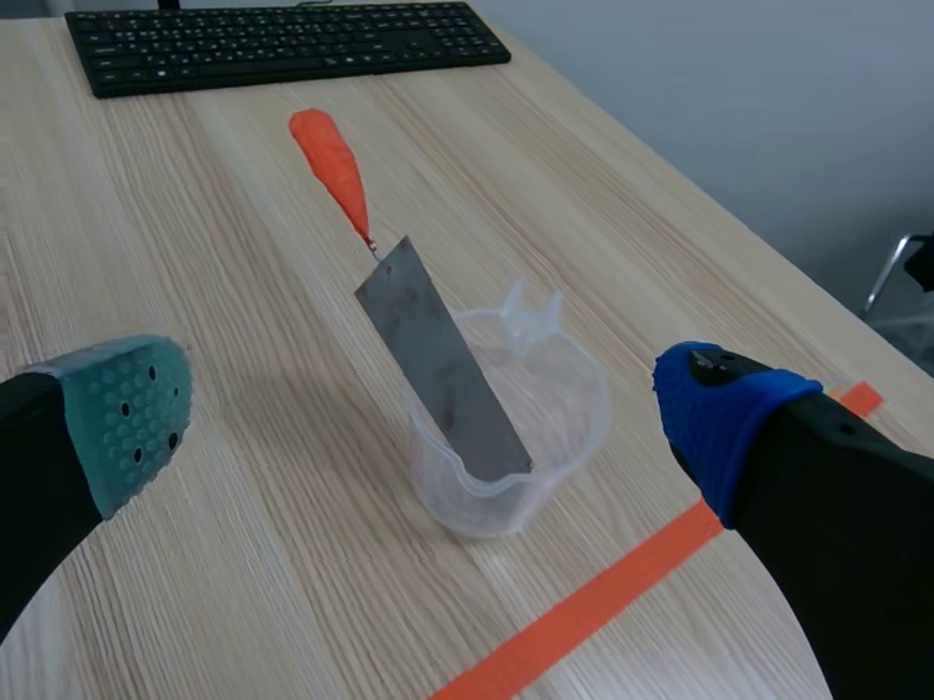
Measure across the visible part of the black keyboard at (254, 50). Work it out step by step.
Physical span ≈ 40.3 cm
Endpoints: (79, 55), (500, 43)
Span in pixels = √((500 - 79)² + (55 - 43)²) = 421 px
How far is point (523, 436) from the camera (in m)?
0.337
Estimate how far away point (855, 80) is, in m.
0.718
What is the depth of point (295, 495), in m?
0.289
